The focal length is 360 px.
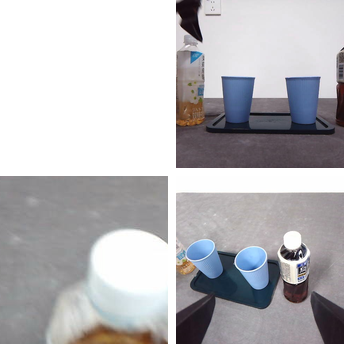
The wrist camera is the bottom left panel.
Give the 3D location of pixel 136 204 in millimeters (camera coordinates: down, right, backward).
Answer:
(-76, 72, -493)

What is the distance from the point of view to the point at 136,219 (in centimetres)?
47.2

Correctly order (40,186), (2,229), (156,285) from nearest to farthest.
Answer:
(156,285) → (2,229) → (40,186)

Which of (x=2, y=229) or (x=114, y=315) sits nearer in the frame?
(x=114, y=315)

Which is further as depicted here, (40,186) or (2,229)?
(40,186)

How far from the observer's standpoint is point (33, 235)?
0.448 metres

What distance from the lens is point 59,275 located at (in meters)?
0.404

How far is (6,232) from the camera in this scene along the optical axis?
1.474ft

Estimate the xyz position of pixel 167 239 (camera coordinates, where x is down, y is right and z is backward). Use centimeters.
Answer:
(-2.7, 10.5, -44.8)

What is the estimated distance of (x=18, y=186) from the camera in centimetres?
51.2

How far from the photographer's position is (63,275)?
0.404 metres

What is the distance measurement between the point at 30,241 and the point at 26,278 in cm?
5.8

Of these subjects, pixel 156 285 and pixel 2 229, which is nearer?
pixel 156 285

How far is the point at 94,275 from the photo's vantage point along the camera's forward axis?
0.386 ft

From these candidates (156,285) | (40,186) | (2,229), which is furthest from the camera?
(40,186)

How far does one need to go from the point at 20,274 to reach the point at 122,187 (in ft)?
0.670

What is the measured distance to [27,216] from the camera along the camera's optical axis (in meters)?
0.470

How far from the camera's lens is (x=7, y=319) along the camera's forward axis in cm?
36.5

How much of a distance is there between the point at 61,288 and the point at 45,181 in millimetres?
194

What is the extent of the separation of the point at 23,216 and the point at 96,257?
1.191 feet

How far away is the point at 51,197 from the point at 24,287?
0.154m

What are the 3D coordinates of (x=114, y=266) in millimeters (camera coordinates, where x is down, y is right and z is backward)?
(2, 10, -117)
